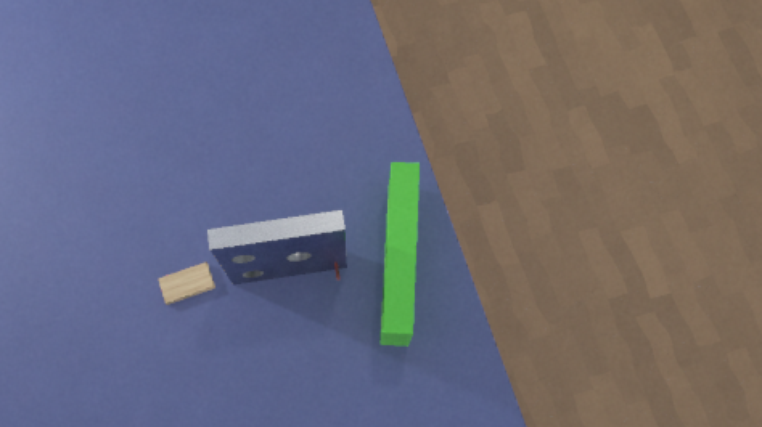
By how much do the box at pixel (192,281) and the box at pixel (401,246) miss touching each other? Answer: Around 20.1cm.
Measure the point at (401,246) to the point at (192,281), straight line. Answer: Around 25.5cm.
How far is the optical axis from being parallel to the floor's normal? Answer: Around 22°.
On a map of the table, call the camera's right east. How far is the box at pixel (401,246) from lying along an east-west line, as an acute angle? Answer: Around 87°.
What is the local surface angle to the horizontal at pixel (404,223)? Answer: Around 0°.
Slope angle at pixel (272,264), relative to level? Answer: Around 90°.
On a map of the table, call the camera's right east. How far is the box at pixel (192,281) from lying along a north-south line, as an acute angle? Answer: Around 64°.
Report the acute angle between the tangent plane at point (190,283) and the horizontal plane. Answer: Around 1°.
